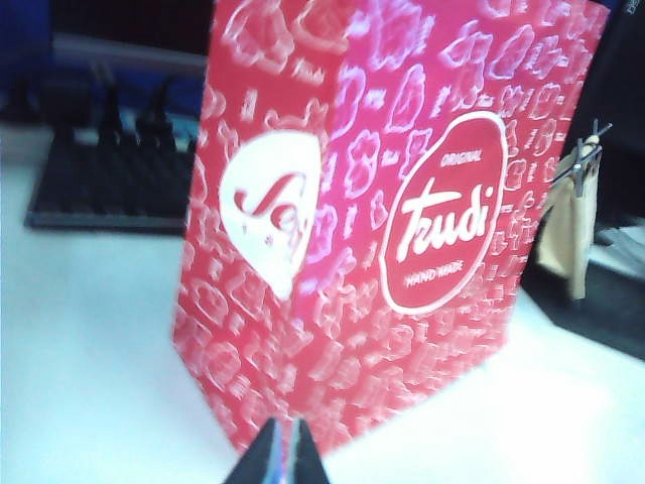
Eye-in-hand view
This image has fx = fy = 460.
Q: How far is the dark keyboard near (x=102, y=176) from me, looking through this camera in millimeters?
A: around 411 millimetres
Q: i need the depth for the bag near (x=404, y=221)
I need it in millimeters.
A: around 221 millimetres
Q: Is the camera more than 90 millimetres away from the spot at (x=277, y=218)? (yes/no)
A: yes
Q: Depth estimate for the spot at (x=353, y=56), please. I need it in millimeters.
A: around 162 millimetres
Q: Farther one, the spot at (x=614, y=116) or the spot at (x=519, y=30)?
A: the spot at (x=614, y=116)
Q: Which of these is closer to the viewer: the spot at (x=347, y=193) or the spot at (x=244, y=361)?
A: the spot at (x=347, y=193)
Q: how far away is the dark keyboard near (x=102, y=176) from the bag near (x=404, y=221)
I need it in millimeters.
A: around 310 millimetres
